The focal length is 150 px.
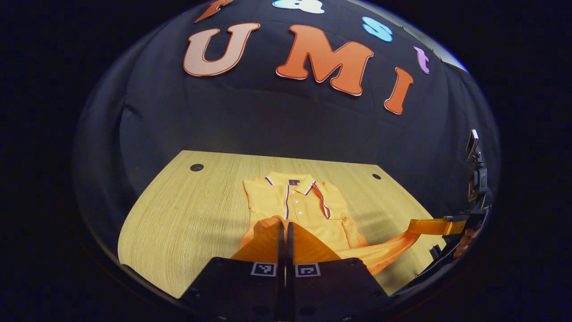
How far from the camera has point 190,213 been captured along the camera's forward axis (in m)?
0.299

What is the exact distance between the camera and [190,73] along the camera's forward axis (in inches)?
13.85

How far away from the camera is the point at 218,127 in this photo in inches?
21.05

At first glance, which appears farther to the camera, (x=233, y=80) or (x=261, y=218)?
(x=233, y=80)

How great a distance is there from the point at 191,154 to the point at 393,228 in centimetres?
88.2

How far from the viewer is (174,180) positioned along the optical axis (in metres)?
0.394

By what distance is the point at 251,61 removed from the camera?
37.1cm

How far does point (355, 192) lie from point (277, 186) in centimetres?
30.0

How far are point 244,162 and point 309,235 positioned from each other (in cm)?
51.7

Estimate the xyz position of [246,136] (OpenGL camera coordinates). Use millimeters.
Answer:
(-167, 134, -576)

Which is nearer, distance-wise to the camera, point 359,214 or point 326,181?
point 359,214

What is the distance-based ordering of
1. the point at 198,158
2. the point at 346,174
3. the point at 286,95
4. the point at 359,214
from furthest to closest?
the point at 346,174, the point at 198,158, the point at 286,95, the point at 359,214

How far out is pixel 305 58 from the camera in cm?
37.2

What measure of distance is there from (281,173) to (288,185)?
0.314ft

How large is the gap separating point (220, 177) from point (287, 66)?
0.507m

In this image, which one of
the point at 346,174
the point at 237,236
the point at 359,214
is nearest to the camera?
the point at 237,236

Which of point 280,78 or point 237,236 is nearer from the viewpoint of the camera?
point 237,236

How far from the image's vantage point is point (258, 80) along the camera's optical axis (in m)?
0.429

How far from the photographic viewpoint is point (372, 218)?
1.232ft

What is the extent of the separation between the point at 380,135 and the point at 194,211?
0.859 m

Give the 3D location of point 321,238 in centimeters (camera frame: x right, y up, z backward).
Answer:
(8.7, -20.5, -29.7)

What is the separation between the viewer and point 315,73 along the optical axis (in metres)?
0.415

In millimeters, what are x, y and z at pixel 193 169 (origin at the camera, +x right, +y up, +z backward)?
(-357, -24, -467)
